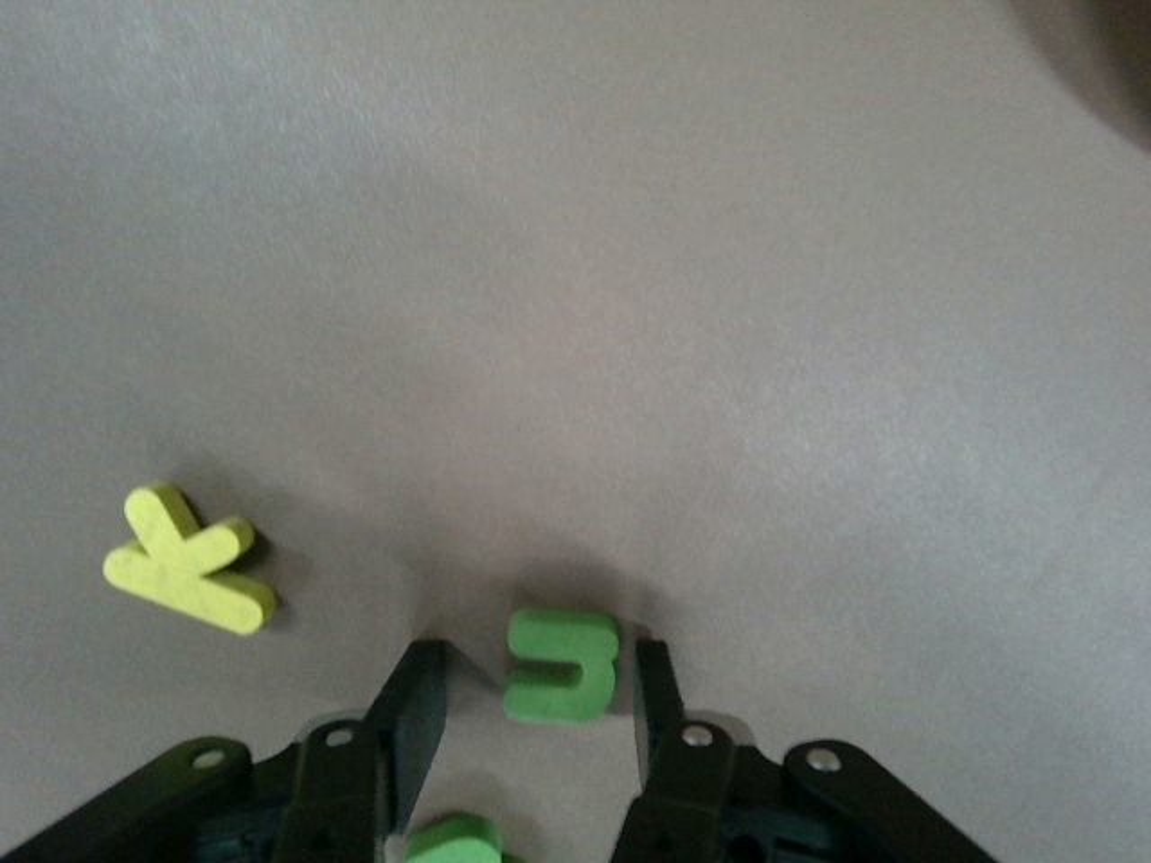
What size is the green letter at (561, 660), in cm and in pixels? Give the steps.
Physical span ≈ 2.4 cm
Edges: (557, 722), (565, 610)
Apparent span = sqrt((565 - 557)^2 + (722 - 610)^2) = 112 px
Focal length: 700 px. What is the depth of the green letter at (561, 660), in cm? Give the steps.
Depth = focal length * physical span / apparent span = 700 * 2.4 / 112 = 15.0 cm
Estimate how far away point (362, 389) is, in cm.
14.6
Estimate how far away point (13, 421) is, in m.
0.14
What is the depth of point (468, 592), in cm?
15.3
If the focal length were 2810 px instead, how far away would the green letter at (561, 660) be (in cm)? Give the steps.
Depth = focal length * physical span / apparent span = 2810 * 2.4 / 112 = 60.2 cm
